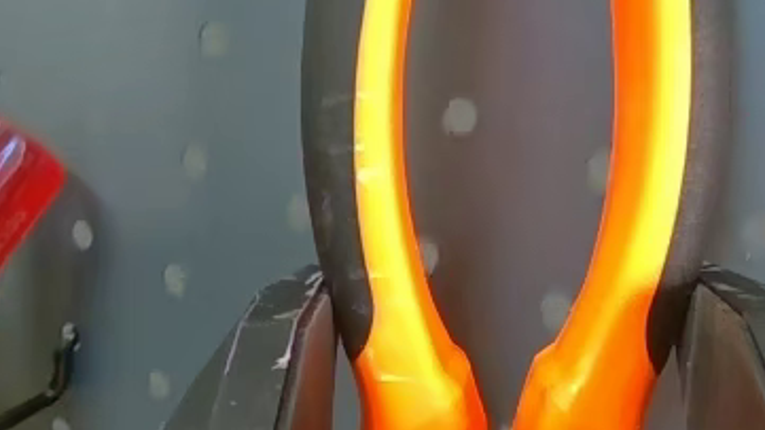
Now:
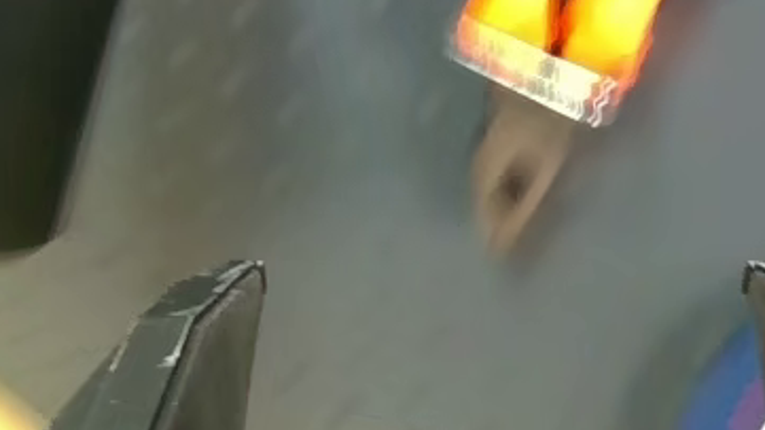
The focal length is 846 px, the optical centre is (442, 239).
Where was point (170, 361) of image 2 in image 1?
on the gripper
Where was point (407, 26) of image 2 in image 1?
out of view
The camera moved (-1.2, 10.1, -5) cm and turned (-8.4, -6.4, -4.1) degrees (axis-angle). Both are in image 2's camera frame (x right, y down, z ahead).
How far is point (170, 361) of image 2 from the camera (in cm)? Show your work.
Match in image 1: it moves with the camera, so can't triangulate
Estimated depth ≈ 9.5 cm
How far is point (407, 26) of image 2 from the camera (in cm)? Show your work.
Match in image 1: out of view, so can't triangulate
Estimated depth ≈ 24.2 cm
